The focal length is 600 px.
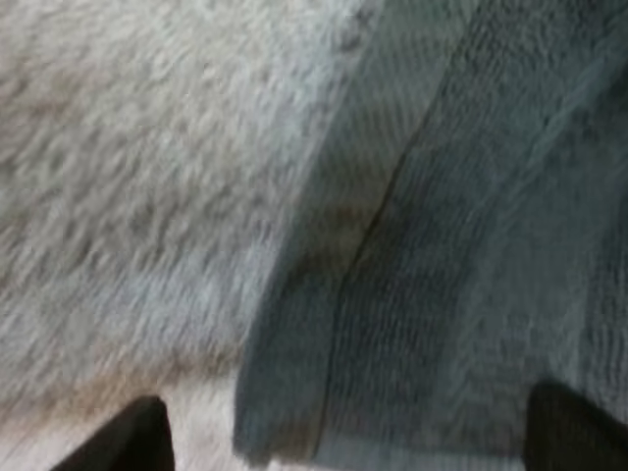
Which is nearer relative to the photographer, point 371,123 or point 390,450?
point 371,123

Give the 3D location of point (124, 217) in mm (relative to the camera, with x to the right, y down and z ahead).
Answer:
(-37, -5, 109)

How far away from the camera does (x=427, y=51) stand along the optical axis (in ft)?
0.35

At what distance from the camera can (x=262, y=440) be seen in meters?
0.12

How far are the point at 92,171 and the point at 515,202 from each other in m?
0.08

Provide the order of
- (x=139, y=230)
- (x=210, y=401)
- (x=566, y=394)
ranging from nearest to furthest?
(x=566, y=394) < (x=139, y=230) < (x=210, y=401)

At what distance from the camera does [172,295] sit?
119mm

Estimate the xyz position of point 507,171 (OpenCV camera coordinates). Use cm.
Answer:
(3.5, -1.5, 11.8)

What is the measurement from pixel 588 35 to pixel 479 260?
0.05 meters

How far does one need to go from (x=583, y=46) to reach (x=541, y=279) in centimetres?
4.7

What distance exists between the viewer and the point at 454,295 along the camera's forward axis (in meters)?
0.12

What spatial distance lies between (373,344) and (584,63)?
2.64 inches

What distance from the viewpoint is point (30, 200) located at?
103mm

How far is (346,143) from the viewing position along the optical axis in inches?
4.21

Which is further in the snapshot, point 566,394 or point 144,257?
point 144,257

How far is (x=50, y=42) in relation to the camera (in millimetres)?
94

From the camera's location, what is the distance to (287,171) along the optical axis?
115mm

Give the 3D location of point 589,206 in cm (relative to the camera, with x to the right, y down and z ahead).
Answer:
(5.4, -0.8, 12.5)

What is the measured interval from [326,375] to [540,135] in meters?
0.06

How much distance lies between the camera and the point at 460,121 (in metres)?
0.11

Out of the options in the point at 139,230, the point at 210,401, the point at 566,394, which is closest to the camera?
the point at 566,394
